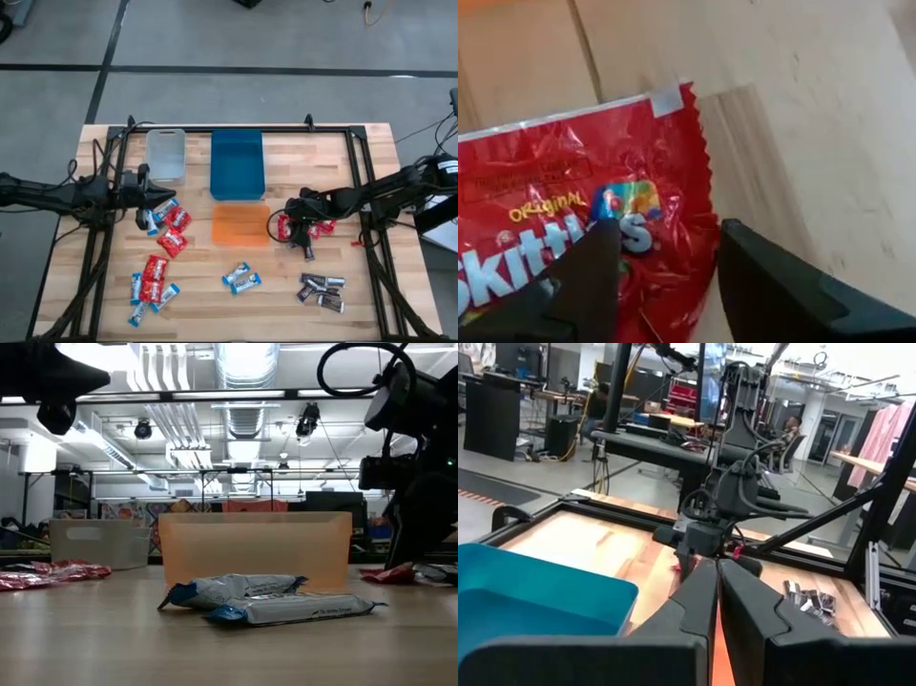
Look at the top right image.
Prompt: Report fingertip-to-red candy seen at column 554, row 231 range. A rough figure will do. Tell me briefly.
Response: It measures 35 millimeters.

